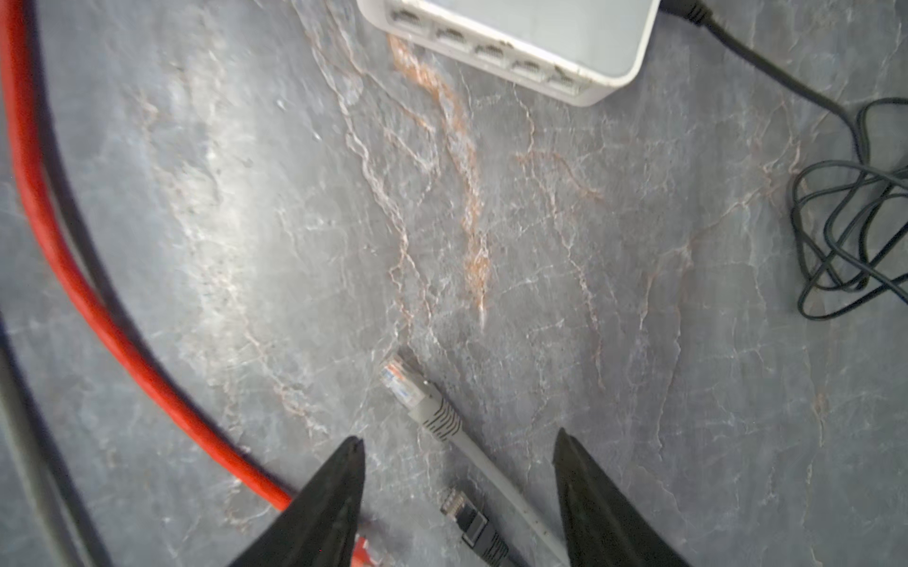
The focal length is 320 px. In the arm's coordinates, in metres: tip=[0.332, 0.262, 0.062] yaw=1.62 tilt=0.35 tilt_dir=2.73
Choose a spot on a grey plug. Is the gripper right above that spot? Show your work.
Grey plug: at (408, 388)
Where the gripper would land: (437, 375)
Offset right in the picture: about -0.014 m
Offset up in the picture: about 0.002 m
Picture right, in the arm's axes = (cos(yaw), sin(yaw)) = (cos(1.62), sin(1.62)) = (-0.049, 0.999)
Picture up, in the arm's axes = (-sin(yaw), cos(yaw)) = (-0.999, -0.049)
Move = offset right * picture right + offset up * picture up = -0.014 * (-0.049, 0.999) + 0.002 * (-0.999, -0.049) = (-0.001, -0.014) m
Target = tip + move = (0.332, 0.262) + (-0.001, -0.014) = (0.331, 0.248) m
Length of the move = sqrt((-0.001)^2 + (-0.014)^2) = 0.014 m
Lined up (within 0.02 m)? 0.014 < 0.02, so yes
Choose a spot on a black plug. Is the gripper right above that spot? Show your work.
Black plug: at (467, 515)
Where the gripper would land: (437, 375)
Offset right in the picture: about 0.012 m
Offset up in the picture: about -0.061 m
Picture right, in the arm's axes = (cos(yaw), sin(yaw)) = (cos(1.62), sin(1.62)) = (-0.049, 0.999)
Picture up, in the arm's axes = (-sin(yaw), cos(yaw)) = (-0.999, -0.049)
Move = offset right * picture right + offset up * picture up = 0.012 * (-0.049, 0.999) + (-0.061) * (-0.999, -0.049) = (0.060, 0.015) m
Target = tip + move = (0.332, 0.262) + (0.060, 0.015) = (0.392, 0.277) m
Length of the move = sqrt(0.060^2 + 0.015^2) = 0.062 m
Lined up (within 0.02 m)? 0.062 >= 0.02, so no
